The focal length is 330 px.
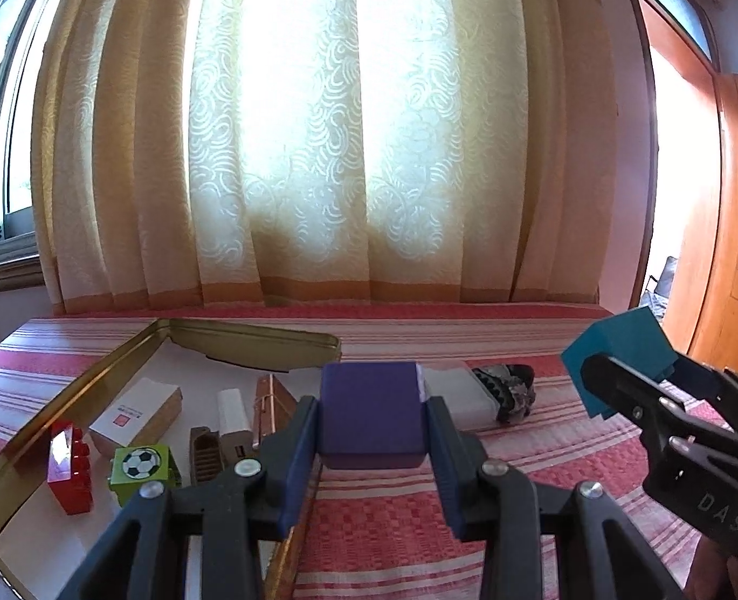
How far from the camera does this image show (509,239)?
510mm

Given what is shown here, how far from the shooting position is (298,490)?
78 millimetres

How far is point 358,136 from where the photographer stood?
401 millimetres

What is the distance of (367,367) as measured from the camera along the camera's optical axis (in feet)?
0.402

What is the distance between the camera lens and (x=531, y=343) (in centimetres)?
40.8

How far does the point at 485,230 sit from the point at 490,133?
16.2 cm

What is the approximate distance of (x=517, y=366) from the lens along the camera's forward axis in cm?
27.7

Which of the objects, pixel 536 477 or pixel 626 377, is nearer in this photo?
pixel 626 377

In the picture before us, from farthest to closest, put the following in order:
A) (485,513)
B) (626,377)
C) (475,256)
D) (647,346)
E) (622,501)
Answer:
1. (475,256)
2. (622,501)
3. (647,346)
4. (626,377)
5. (485,513)

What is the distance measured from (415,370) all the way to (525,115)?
1.628ft

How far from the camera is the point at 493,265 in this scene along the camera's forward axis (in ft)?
1.736

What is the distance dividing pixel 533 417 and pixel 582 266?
0.449 metres

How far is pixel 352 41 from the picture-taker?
34.2 cm

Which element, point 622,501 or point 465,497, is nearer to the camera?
point 465,497

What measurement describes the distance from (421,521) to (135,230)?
49.2 centimetres

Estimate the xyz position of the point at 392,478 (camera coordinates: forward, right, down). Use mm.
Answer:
(197, 16, 119)

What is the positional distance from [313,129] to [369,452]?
1.334 feet

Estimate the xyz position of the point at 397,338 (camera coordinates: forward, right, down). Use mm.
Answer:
(407, 35, 47)

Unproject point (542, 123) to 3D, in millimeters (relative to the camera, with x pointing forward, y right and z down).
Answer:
(431, 281, -295)

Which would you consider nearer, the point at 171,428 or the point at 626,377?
the point at 626,377

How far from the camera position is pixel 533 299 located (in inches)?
22.49

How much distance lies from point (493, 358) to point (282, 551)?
0.324 m

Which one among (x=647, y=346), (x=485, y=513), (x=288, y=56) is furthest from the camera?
(x=288, y=56)
